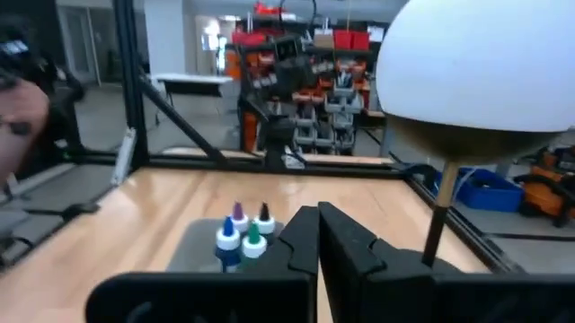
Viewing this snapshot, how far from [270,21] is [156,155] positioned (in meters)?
3.10

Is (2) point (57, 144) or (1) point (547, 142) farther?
(2) point (57, 144)

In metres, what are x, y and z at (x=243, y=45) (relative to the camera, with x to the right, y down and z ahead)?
(-0.391, -1.013, 2.476)

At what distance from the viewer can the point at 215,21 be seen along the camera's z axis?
4429mm

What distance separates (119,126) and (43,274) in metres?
3.65

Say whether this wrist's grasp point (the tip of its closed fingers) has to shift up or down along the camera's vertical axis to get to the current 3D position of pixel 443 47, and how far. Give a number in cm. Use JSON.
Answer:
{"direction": "up", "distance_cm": 11.8}

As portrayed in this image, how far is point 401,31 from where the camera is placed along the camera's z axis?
28.4cm

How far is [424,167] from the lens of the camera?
31.01 inches

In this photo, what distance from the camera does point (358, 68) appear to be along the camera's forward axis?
86.81 inches

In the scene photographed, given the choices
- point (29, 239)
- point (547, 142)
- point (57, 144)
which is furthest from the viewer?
point (57, 144)

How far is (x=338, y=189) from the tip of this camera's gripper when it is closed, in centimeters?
62.0

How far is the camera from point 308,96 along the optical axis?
2.30 metres

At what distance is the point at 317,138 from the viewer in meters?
2.42

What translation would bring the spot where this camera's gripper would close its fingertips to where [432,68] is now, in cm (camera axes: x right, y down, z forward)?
(11.6, -10.2, 14.4)

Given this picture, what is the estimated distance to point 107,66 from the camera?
4467mm

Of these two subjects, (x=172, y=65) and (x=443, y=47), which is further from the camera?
(x=172, y=65)

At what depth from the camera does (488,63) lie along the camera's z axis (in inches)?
9.05

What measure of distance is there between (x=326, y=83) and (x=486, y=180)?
1.73 meters

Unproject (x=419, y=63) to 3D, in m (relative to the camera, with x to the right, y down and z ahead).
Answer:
(0.118, -0.091, 0.262)

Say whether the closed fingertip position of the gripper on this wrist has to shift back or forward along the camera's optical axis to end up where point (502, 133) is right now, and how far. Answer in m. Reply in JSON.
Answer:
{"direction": "forward", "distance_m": 0.134}

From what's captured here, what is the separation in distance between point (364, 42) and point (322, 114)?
61.3 cm

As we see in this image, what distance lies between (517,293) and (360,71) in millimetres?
2355

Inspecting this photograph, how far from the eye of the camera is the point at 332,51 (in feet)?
7.13

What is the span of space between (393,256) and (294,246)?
2.3cm

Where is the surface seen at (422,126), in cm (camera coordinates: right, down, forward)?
(12.8, -3.6, 27.5)

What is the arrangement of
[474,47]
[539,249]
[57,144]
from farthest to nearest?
[539,249], [57,144], [474,47]

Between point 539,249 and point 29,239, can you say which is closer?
point 29,239
